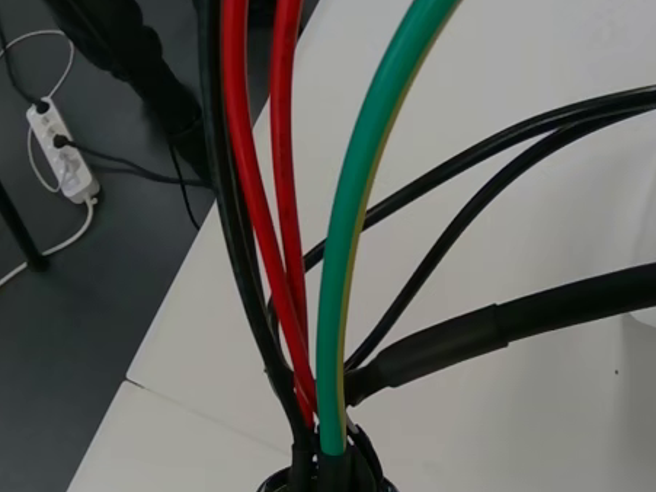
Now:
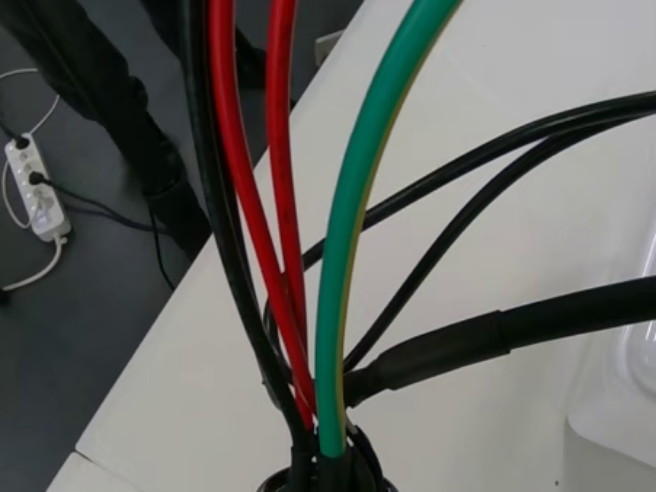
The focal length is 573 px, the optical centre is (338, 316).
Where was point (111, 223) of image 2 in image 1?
[138, 179]
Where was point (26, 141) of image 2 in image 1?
[47, 105]
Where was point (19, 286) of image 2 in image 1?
[57, 249]
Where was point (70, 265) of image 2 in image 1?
[103, 225]
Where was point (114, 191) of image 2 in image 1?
[138, 146]
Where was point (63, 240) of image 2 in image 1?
[93, 201]
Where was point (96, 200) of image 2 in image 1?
[121, 157]
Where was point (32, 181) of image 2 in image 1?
[57, 144]
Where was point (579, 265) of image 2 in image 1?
[629, 148]
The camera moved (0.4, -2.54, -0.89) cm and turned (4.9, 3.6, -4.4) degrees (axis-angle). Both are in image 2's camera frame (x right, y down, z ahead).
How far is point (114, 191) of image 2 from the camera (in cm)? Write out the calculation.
Match in image 1: (138, 146)
Lens distortion: small
Without the rotation = (138, 146) rotated by (-4.9, -3.6, 4.4) degrees = (114, 179)
Shift in y = 179 - 191 = -12 px
Pixels from centre = 179 - 316 = -137 px
Depth = (focal length * move down - pixels from centre * move ahead) / shift = (573 * (-2.54) - (-137) * (-0.89)) / (-12) = (-1455.42 - 121.93) / (-12) = -1577.35 / (-12) = 131.4 cm
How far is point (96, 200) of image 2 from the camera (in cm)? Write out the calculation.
Match in image 1: (121, 157)
Lens distortion: small
Without the rotation = (121, 157) rotated by (-4.9, -3.6, 4.4) degrees = (95, 188)
Shift in y = 188 - 200 = -12 px
Pixels from centre = 188 - 316 = -128 px
Depth = (focal length * move down - pixels from centre * move ahead) / shift = (573 * (-2.54) - (-128) * (-0.89)) / (-12) = (-1455.42 - 113.92) / (-12) = -1569.34 / (-12) = 130.8 cm
